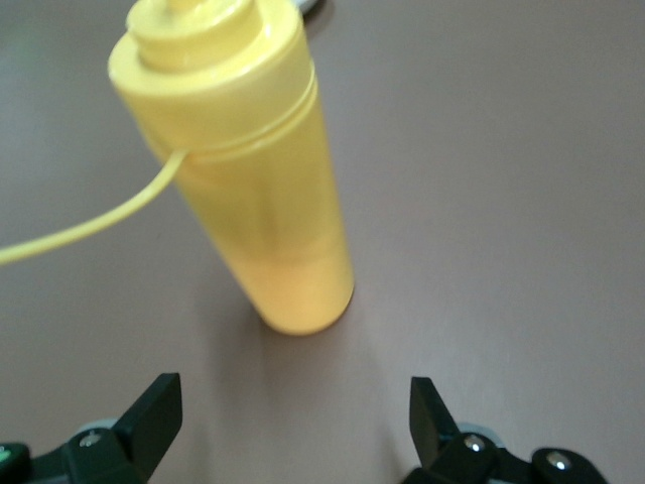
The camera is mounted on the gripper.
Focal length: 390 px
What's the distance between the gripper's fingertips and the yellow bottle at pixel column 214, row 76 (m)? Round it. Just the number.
0.12
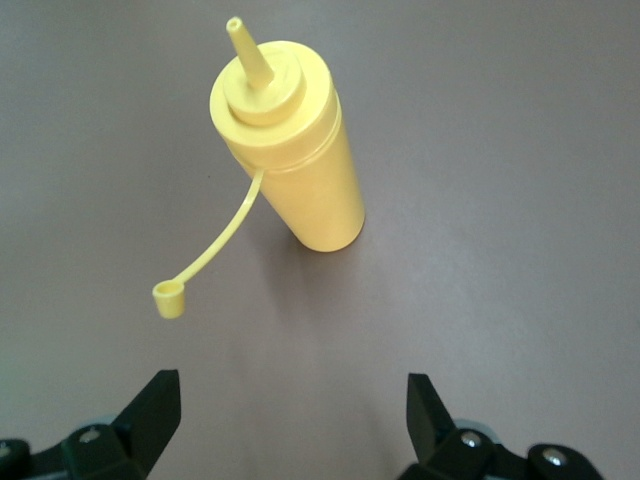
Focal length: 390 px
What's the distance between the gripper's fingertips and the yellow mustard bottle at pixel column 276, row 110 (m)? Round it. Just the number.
0.12
